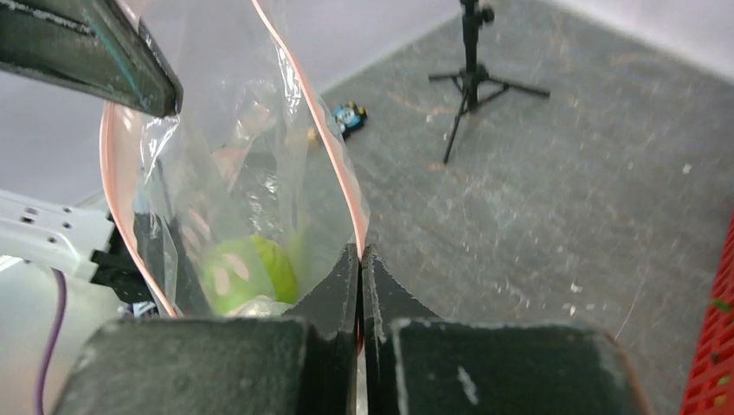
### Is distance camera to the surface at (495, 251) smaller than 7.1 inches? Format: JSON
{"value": false}

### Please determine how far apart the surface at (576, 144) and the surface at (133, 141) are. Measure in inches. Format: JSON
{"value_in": 19.7}

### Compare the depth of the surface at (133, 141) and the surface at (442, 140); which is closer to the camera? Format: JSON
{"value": "surface at (133, 141)"}

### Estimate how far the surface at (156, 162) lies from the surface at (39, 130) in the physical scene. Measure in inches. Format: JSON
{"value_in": 23.5}

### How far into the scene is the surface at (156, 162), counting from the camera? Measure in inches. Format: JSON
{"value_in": 6.1}

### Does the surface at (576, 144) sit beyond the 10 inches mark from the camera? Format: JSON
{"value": true}

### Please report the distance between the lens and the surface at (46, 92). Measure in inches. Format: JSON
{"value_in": 21.4}

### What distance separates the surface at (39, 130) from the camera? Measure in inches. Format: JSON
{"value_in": 22.5}

